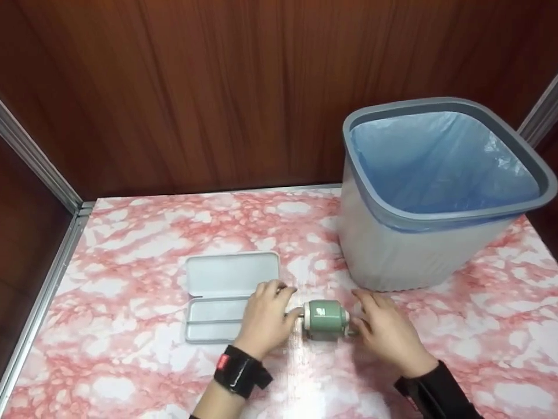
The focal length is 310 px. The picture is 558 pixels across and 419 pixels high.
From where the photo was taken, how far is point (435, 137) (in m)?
0.59

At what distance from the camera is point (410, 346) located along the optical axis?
0.46 metres

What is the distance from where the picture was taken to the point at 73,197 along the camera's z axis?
84.3cm

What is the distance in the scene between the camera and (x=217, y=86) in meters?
0.64

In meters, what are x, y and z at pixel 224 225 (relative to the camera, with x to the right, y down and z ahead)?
(-0.141, 0.042, 0.780)

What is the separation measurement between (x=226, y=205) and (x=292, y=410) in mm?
488

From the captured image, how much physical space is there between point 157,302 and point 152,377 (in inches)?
5.98

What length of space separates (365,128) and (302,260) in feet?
1.03

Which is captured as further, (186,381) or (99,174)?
(99,174)

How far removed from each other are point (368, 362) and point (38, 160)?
883mm

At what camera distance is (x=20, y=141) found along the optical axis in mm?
664

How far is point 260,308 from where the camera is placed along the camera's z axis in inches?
19.47

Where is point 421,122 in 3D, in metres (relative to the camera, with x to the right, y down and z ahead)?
(0.248, -0.153, 0.571)

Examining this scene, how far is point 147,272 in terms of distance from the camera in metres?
0.69

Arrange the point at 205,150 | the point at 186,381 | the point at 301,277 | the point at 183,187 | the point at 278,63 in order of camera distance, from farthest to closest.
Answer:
the point at 183,187
the point at 205,150
the point at 301,277
the point at 278,63
the point at 186,381

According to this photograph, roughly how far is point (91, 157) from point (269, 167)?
1.549ft

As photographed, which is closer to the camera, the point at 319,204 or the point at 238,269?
the point at 238,269

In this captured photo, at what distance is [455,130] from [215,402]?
0.60 m

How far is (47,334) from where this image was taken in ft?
1.99

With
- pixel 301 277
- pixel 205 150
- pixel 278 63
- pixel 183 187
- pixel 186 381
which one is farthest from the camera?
pixel 183 187

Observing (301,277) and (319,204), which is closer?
(301,277)

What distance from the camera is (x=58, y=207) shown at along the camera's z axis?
0.83 m

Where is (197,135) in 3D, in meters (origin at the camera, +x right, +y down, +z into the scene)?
(-0.200, -0.181, 0.733)
